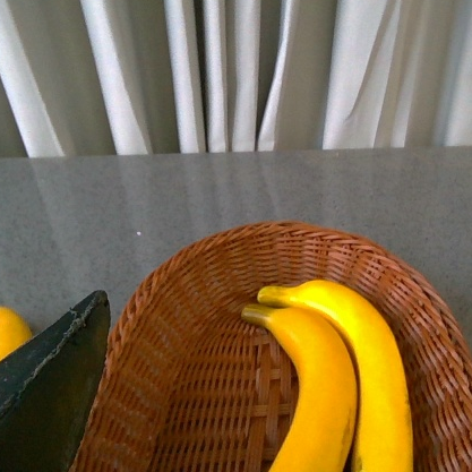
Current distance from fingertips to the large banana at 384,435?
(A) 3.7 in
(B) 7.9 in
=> B
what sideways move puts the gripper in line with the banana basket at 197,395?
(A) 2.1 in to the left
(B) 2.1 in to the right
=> A
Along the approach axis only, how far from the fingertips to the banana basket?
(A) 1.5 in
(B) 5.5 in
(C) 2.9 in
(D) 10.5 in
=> B
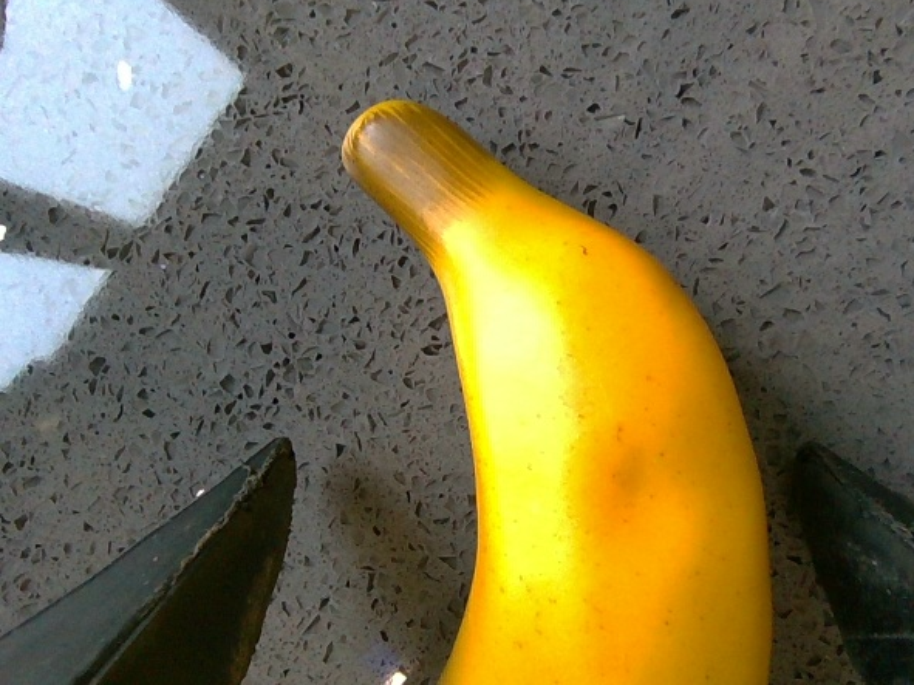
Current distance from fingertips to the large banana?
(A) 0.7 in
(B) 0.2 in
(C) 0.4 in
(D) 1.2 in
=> D
